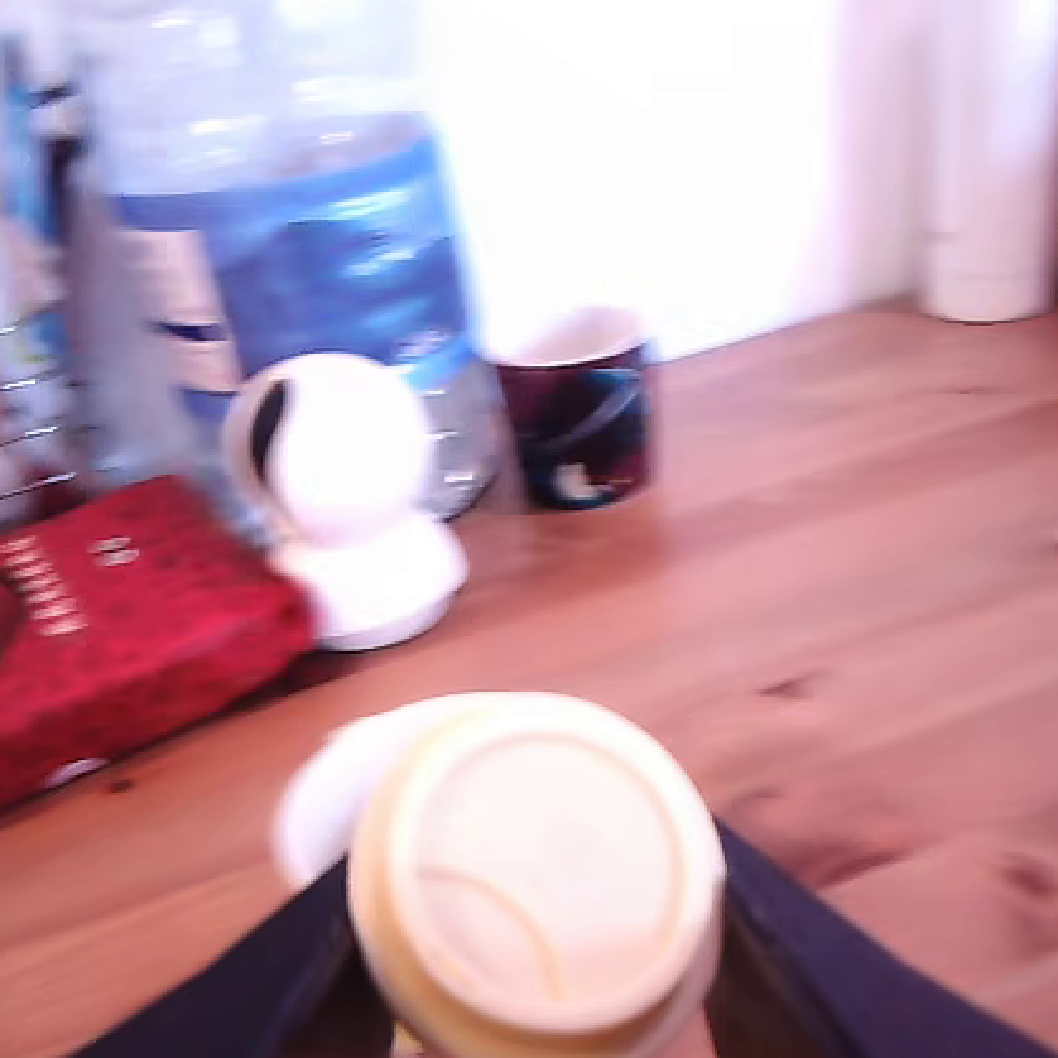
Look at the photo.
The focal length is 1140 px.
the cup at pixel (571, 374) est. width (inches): 2.7
